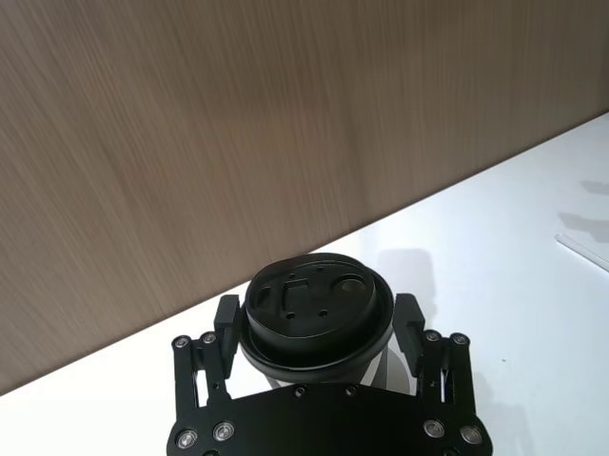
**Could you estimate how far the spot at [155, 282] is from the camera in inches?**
14.6 inches

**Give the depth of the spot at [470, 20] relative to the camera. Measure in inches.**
16.3 inches

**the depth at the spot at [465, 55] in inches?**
16.9 inches

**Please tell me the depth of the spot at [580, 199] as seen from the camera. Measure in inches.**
15.8 inches

